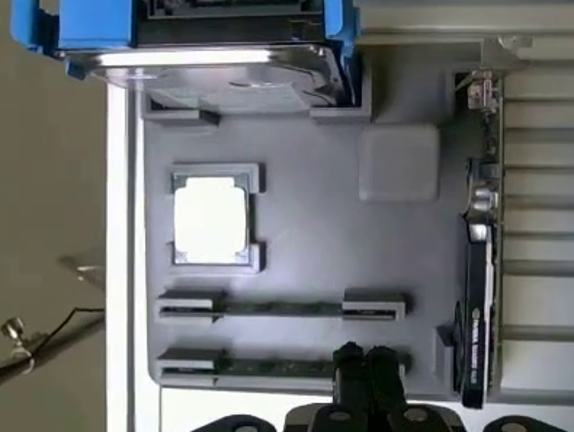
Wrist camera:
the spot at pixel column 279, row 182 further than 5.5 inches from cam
Yes

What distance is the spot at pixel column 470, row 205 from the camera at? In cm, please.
27.4 centimeters

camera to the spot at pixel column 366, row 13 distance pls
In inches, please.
13.4 inches

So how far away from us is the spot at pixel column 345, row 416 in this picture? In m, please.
0.112 meters

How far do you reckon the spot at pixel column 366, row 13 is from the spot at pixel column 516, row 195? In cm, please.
14.1 centimeters

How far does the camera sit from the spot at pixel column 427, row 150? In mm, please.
195 millimeters

